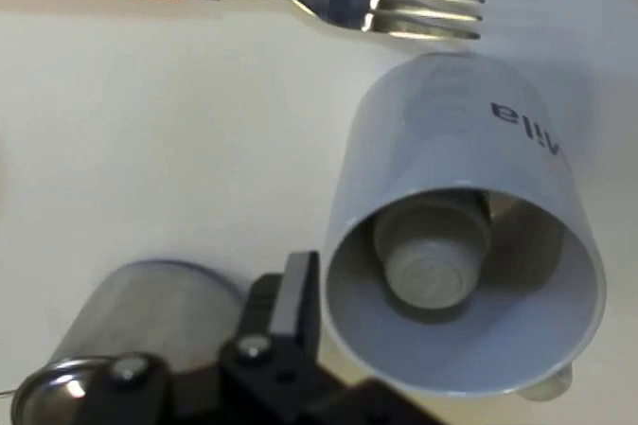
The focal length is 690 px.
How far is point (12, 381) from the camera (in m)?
0.375
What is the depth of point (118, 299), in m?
0.301
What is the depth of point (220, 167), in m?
0.295
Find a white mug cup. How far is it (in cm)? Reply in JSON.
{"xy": [452, 132], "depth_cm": 20.7}
